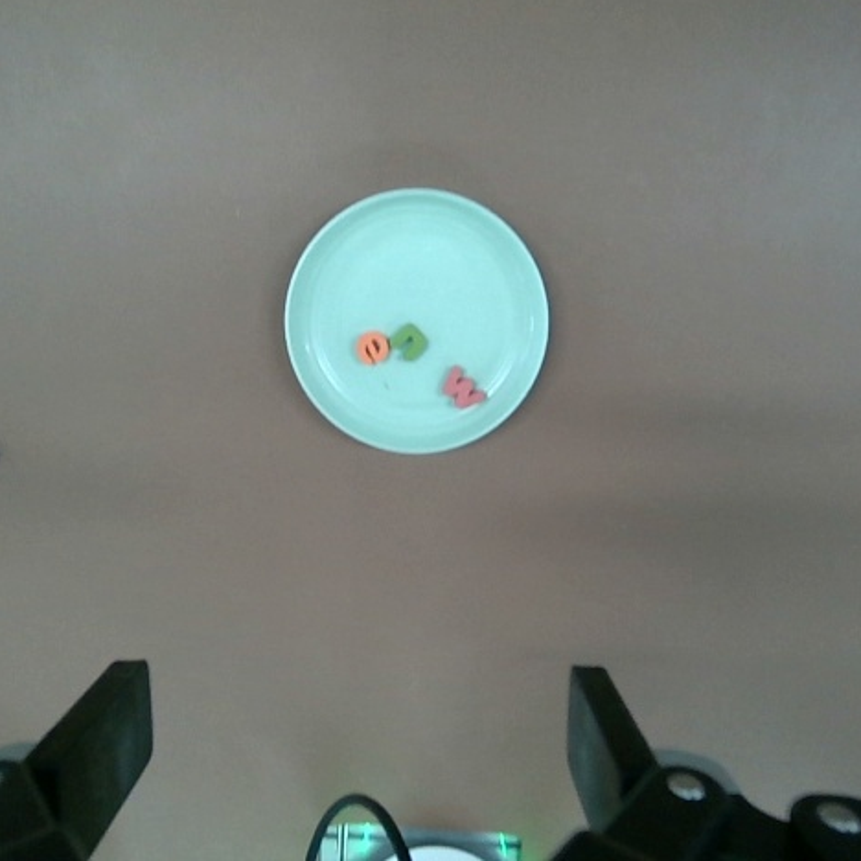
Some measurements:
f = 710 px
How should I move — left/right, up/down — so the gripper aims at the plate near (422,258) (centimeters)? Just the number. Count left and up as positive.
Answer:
(-2.2, +13.9)
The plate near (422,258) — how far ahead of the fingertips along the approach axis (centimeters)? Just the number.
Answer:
39.5
